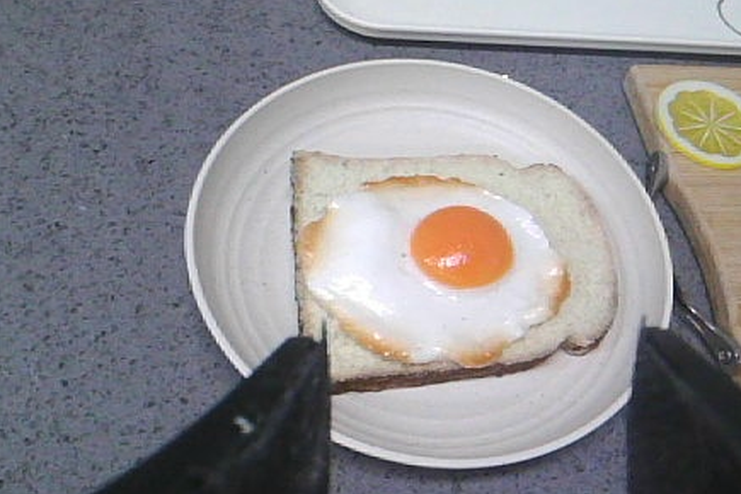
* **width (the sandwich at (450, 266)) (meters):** 0.134
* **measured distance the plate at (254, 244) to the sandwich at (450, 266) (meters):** 0.082
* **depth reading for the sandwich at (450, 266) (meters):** 0.330
